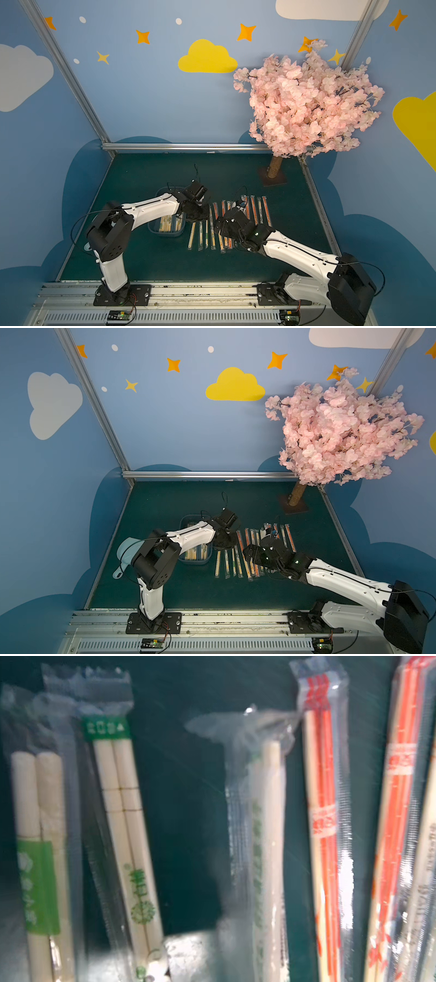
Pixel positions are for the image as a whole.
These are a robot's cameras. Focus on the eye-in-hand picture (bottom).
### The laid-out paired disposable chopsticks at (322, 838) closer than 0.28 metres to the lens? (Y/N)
Y.

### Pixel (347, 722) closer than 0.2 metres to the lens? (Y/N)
Y.

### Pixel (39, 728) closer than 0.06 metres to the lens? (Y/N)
N.

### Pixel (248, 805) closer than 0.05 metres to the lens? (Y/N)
N.

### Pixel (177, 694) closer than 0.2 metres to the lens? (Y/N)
Y.

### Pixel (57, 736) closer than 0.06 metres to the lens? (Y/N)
N.

